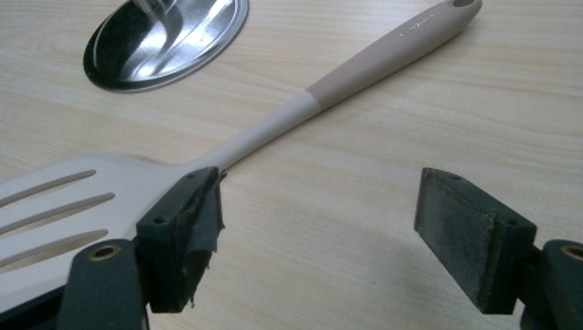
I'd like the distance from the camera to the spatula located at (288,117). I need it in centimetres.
17.0 cm
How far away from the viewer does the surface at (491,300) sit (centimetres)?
6.8 cm
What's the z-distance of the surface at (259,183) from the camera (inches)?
6.3 in
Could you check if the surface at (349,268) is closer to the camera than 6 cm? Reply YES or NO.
NO
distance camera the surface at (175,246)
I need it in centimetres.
6.4 cm
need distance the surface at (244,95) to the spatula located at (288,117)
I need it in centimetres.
4.2 cm
